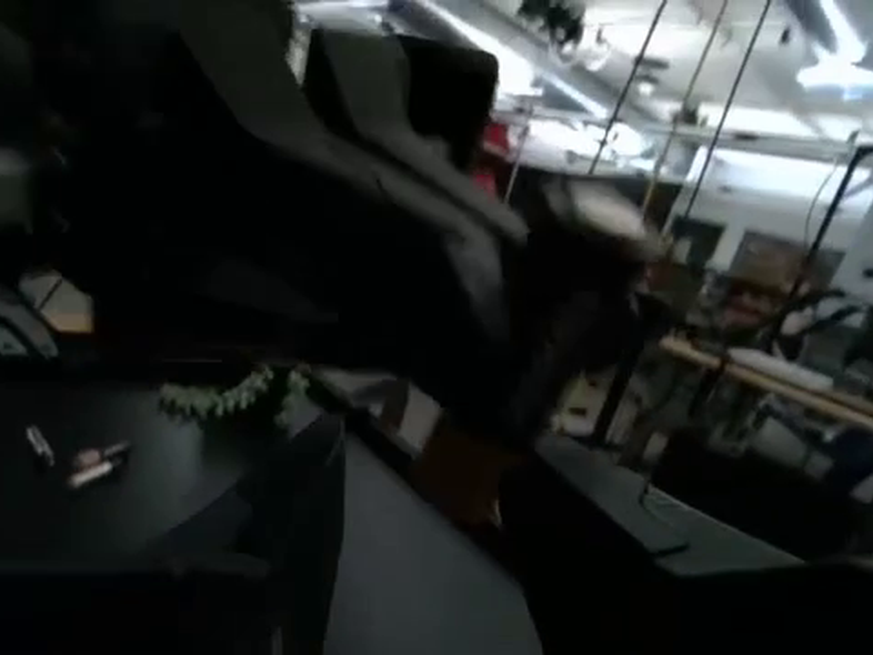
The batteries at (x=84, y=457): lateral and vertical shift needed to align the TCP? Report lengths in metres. Left 0.207 m, down 0.178 m
